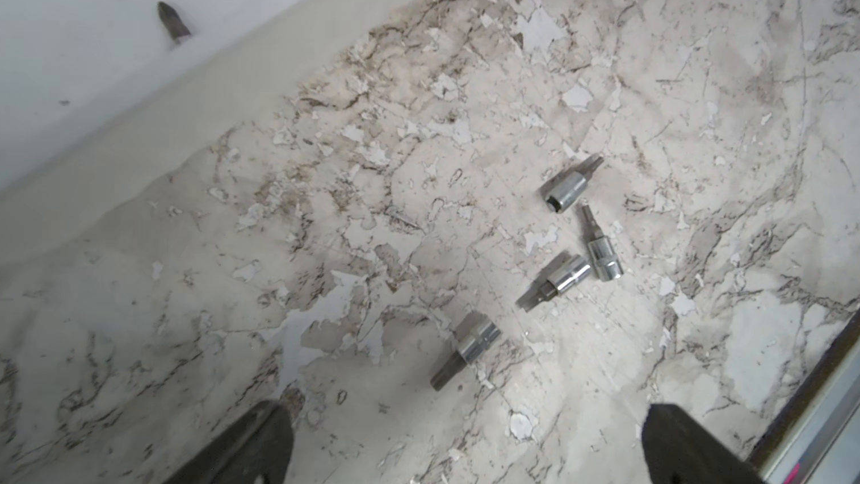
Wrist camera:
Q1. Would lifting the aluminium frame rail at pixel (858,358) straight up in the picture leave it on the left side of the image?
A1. No

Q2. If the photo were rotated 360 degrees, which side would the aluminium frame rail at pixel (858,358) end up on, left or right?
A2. Right

